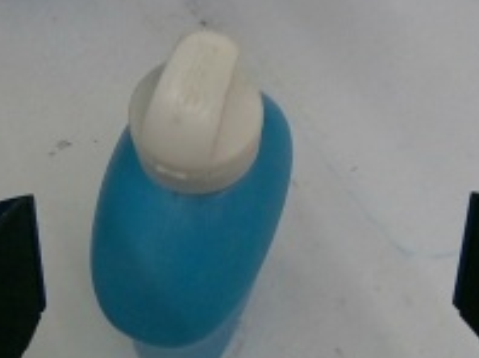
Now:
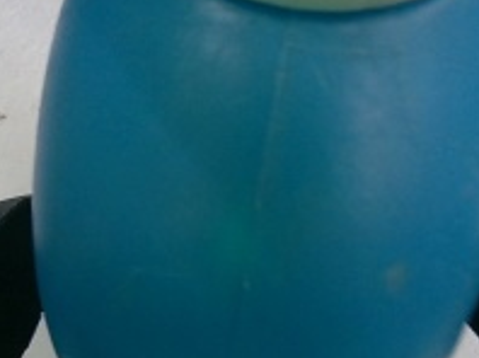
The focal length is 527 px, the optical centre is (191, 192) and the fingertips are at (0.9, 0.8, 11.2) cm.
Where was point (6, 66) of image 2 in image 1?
[75, 106]
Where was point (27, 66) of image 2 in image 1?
[90, 107]
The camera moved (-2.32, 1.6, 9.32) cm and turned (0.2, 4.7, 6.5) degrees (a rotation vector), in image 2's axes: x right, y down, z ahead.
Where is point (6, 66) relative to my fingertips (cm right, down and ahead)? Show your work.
In image 1: (75, 106)
Lens distortion: small
Corrected for the turn = (75, 106) rotated by (-0.2, -4.7, -6.5) degrees = (20, 122)
Shift in y = 122 - 66 = 56 px
Pixels from centre = 122 - 192 = -70 px
Depth = (focal length * move down - pixels from centre * move ahead) / shift = (527 * 1.6 - (-70) * 9.32) / 56 = (843.2 - (-652.4)) / 56 = 1495.6 / 56 = 26.7 cm
Right of the camera = (x - centre x) * depth / focal length = (6 - 191) * 26.7 / 527 = -9.4 cm
Down from the camera = (y - centre y) * depth / focal length = (66 - 192) * 26.7 / 527 = -6.4 cm
From the fingertips = (right, down, depth) - fingertips = (-9.4, -6.4, 26.7) - (0.9, 0.8, 11.2) = (-10.3, -7.2, 15.5) cm
Would closing now pinch that exact spot? no
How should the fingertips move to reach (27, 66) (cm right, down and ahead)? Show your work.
In image 1: (90, 107)
Lens distortion: small
Corrected for the turn = (90, 107) rotated by (-0.2, -4.7, -6.5) degrees = (35, 122)
Shift in y = 122 - 66 = 56 px
Pixels from centre = 122 - 192 = -70 px
Depth = (focal length * move down - pixels from centre * move ahead) / shift = (527 * 1.6 - (-70) * 9.32) / 56 = (843.2 - (-652.4)) / 56 = 1495.6 / 56 = 26.7 cm
Right of the camera = (x - centre x) * depth / focal length = (27 - 191) * 26.7 / 527 = -8.3 cm
Down from the camera = (y - centre y) * depth / focal length = (66 - 192) * 26.7 / 527 = -6.4 cm
From the fingertips = (right, down, depth) - fingertips = (-8.3, -6.4, 26.7) - (0.9, 0.8, 11.2) = (-9.2, -7.2, 15.5) cm
Would closing now pinch that exact spot? no
